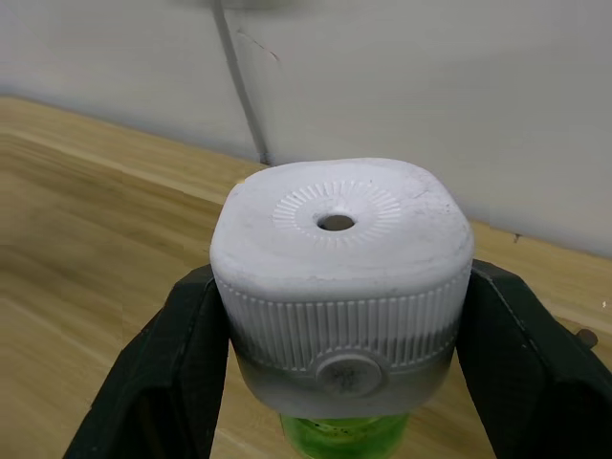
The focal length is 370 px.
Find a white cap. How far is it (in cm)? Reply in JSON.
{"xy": [340, 258], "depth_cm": 6.9}
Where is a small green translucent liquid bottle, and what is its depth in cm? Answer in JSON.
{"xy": [356, 437], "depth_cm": 8.9}
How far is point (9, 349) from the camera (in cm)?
23.4
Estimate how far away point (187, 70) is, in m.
0.29
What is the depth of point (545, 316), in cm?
6.6
